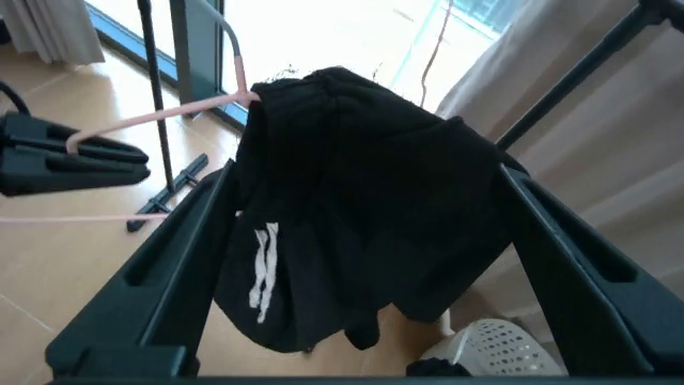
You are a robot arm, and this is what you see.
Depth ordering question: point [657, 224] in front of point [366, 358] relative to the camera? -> yes
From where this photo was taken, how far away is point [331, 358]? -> Depth: 112.0 centimeters.
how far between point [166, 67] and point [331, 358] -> Close to 131.7 centimeters.
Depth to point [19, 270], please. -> About 99.4 centimeters from the camera.
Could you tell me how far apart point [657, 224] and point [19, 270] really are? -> roughly 161.5 centimeters
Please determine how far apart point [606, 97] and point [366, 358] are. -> Approximately 99.4 centimeters.
